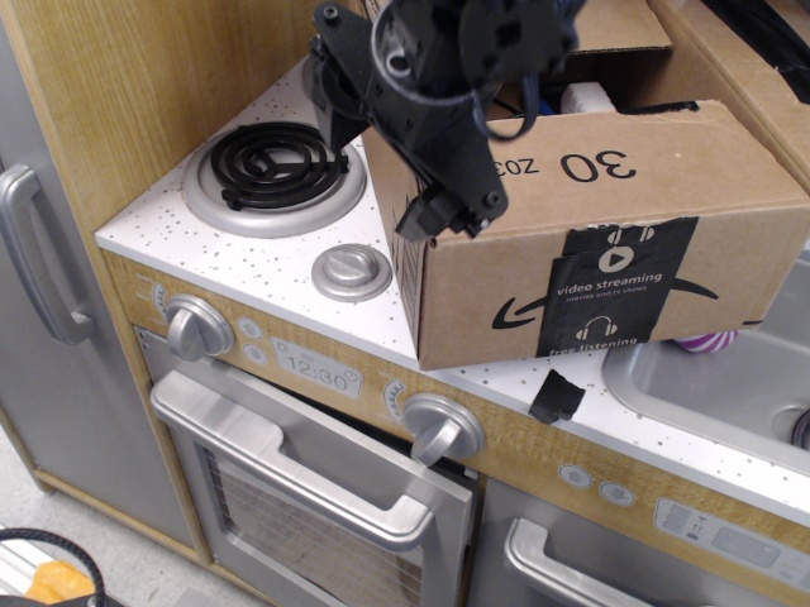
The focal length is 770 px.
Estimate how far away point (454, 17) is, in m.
0.19
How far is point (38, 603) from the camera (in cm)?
25.9
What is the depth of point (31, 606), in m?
0.26
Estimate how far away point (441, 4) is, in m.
0.18
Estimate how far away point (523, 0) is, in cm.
17.7
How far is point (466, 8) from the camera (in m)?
0.18
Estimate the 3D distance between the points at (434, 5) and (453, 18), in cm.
1.2
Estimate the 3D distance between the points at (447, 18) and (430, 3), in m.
0.01
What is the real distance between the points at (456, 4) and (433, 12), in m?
0.006
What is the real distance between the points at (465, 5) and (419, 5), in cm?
1.2
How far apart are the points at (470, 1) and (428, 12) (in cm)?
1.0
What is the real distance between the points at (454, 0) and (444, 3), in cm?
0.2
